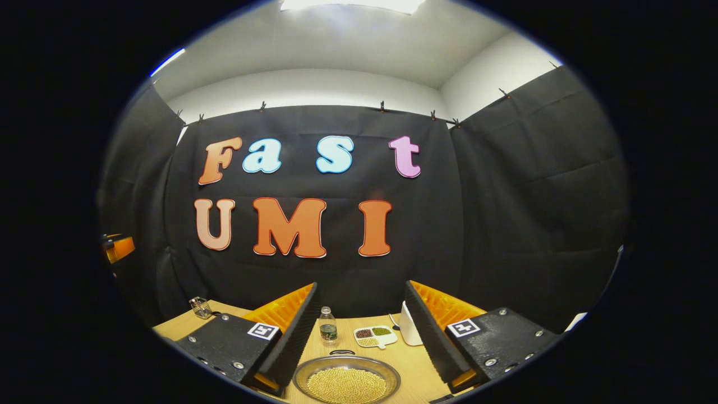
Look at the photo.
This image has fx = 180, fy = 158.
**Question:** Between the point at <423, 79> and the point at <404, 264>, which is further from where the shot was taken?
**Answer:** the point at <423, 79>

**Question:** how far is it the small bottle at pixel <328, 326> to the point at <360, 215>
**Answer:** 22.5 inches

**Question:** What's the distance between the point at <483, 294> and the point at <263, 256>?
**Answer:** 44.0 inches

